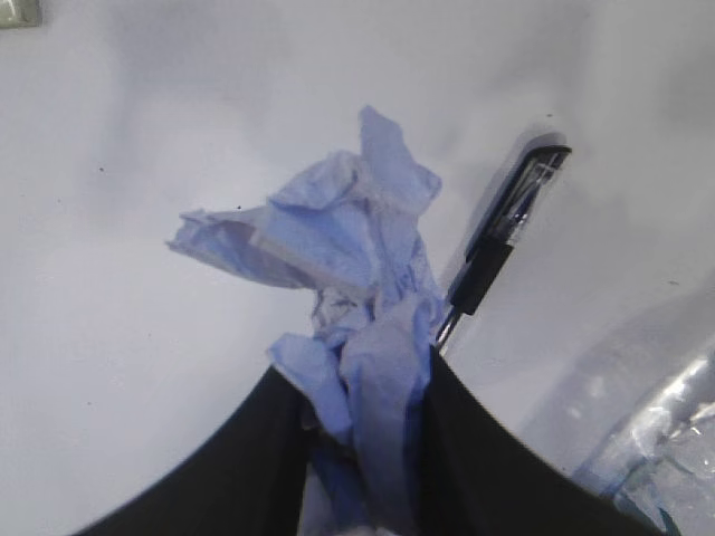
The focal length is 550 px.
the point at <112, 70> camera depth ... 18 centimetres
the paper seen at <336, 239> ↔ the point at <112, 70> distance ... 13 centimetres
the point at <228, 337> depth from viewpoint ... 21 centimetres
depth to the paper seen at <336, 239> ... 10 centimetres
